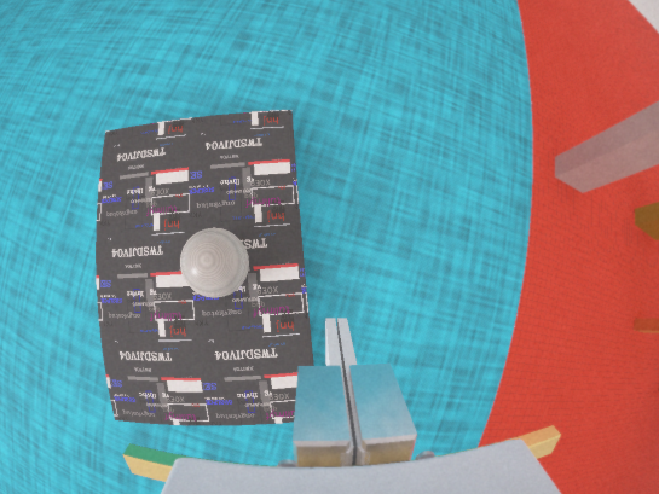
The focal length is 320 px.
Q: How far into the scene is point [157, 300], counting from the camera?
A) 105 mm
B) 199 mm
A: B
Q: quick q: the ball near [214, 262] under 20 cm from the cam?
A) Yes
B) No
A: A
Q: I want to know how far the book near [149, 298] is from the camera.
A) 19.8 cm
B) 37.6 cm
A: A
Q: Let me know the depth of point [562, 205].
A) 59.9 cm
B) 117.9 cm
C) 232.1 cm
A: B
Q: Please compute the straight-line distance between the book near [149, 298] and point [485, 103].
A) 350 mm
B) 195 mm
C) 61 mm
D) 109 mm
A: A
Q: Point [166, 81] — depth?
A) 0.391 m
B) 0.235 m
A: B
